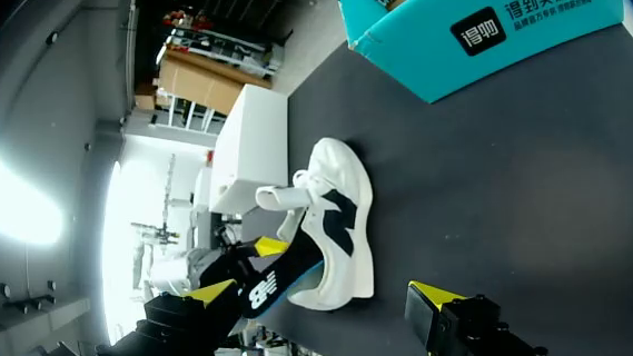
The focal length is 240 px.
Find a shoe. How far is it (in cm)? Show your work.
Position in the image: (328, 200)
Edges: (306, 171), (348, 300)
Apparent span = √((348 - 306)² + (300 - 171)²) = 136 px
True span ≈ 20.9 cm
Distance from the camera = focal length · true span / apparent span = 240 · 20.9 / 136 = 36.9 cm
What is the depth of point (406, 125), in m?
0.328
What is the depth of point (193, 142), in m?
4.462
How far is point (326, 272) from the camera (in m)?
0.314
